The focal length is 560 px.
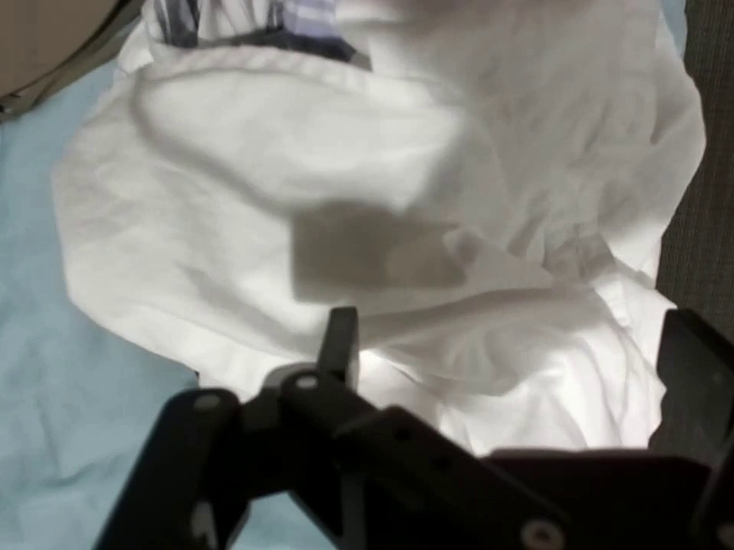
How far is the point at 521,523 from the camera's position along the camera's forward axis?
6.9 centimetres

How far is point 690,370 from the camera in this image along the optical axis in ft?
0.455

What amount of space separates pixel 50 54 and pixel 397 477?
343 mm

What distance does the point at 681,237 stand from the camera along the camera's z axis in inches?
44.61

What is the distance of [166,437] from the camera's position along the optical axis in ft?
0.330

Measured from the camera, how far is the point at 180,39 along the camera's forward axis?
280 millimetres

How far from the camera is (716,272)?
1.149m

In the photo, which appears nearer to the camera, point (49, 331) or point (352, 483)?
point (352, 483)

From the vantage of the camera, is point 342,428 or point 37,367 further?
point 37,367

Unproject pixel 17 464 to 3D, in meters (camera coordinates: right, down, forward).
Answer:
(-0.245, 0.134, 0.415)

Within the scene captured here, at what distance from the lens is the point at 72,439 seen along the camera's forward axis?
403mm

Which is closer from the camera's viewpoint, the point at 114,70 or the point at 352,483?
the point at 352,483

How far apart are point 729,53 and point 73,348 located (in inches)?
46.95

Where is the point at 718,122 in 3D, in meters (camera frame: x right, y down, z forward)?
(0.694, -0.302, 1.063)

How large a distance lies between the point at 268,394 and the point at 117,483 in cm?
35.2

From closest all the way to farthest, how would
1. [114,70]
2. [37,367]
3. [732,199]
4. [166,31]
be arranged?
1. [166,31]
2. [114,70]
3. [37,367]
4. [732,199]

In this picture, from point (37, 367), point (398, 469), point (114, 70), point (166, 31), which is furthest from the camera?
point (37, 367)

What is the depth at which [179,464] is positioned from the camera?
9.3 centimetres

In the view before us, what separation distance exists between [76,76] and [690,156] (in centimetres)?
33.4

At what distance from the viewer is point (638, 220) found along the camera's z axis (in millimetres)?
253

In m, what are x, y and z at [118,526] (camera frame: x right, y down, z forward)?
(-0.035, 0.035, 0.081)

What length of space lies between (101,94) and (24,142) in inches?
2.26

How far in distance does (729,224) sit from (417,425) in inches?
50.18
